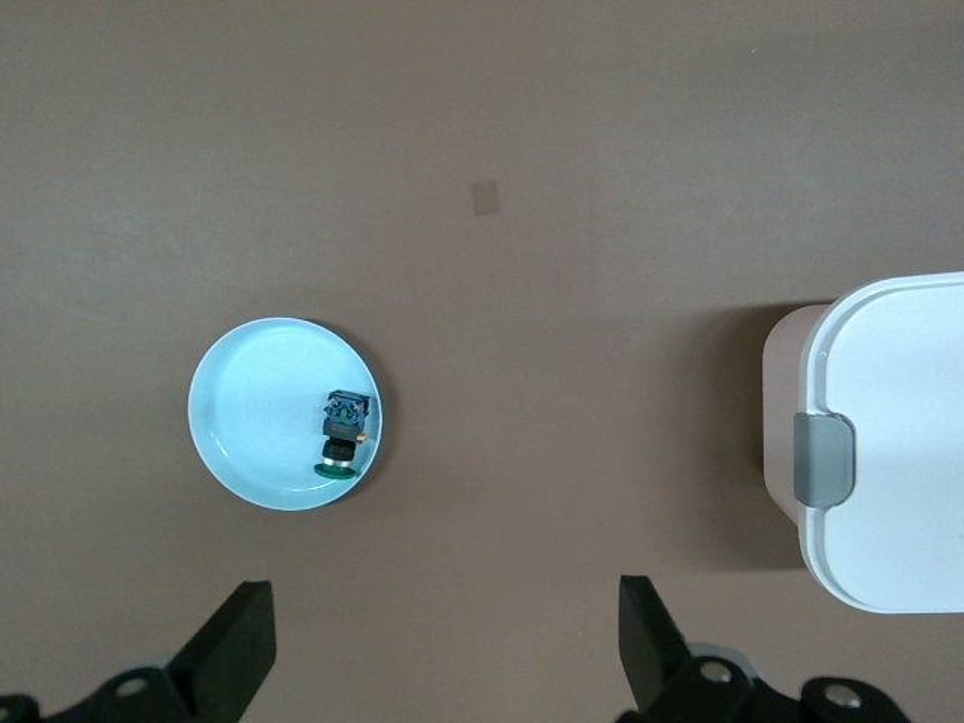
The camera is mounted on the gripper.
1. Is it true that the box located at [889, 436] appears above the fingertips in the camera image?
yes
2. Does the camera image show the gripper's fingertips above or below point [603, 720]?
above
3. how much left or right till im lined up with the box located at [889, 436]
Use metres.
0.277 m to the right
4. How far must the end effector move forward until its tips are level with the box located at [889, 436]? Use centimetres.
22.1 cm
